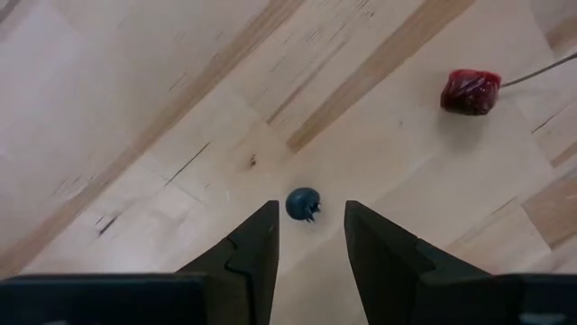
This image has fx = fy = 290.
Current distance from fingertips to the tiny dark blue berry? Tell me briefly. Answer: Roughly 17 mm.
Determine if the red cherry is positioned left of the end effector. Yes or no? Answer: no
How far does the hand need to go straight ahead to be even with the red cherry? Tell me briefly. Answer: Something like 17 mm.
